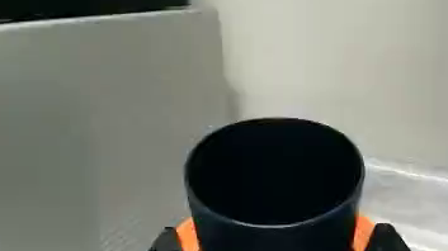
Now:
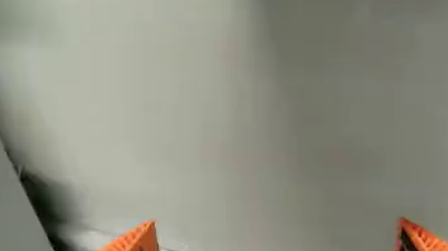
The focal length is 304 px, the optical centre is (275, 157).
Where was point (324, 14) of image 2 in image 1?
out of view
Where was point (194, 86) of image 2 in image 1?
out of view
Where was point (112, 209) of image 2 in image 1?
[276, 112]
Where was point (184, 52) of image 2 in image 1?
out of view
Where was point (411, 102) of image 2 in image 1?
out of view
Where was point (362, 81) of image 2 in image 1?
out of view
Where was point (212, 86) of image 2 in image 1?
out of view
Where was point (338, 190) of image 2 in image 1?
out of view
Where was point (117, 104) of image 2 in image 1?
[307, 1]
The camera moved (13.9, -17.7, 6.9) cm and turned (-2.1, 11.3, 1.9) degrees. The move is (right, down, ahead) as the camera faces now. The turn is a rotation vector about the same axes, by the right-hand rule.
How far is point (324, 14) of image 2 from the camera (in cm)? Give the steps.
Match in image 1: out of view, so can't triangulate
Depth ≈ 24.5 cm
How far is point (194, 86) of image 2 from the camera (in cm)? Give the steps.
Match in image 1: out of view, so can't triangulate
Depth ≈ 31.3 cm
